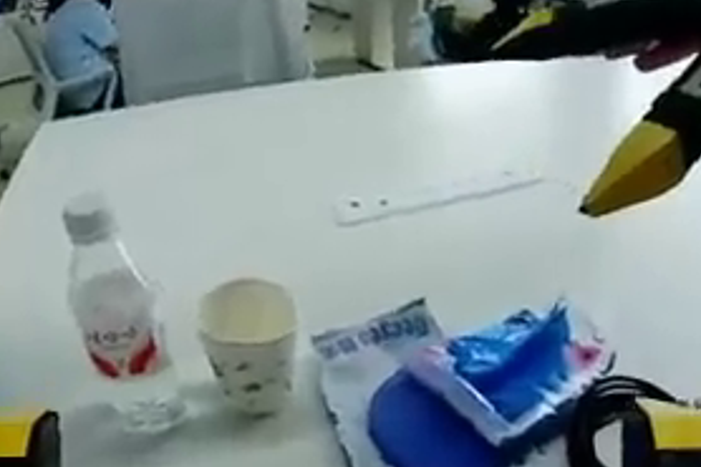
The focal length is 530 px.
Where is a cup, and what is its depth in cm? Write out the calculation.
Location: (248, 314)
Endpoints: (248, 278), (248, 412)
Size in the image = 412 - 278 = 134 px
Physical size: about 9.6 cm
Depth = focal length * physical size / size in the image = 530 * 9.6 / 134 = 38.0 cm
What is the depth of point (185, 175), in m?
0.735
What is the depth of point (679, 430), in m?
0.081
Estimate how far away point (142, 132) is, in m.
0.908
